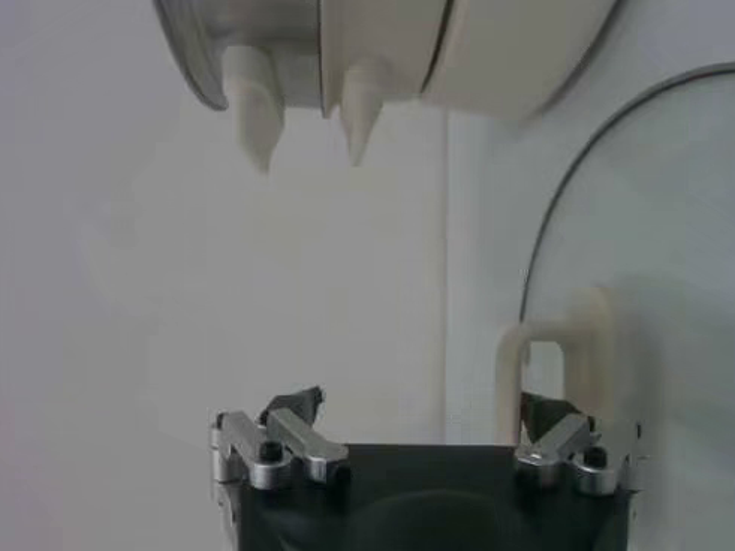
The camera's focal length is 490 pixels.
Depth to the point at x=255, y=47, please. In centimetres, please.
Approximately 24.6 centimetres.
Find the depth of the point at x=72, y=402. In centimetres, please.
Approximately 56.0 centimetres.
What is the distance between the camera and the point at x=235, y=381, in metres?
Approximately 0.567 metres.
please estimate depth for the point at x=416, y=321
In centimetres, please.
Approximately 57.6 centimetres.
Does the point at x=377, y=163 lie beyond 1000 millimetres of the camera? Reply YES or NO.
NO.
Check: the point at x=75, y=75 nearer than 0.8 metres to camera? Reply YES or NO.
YES.
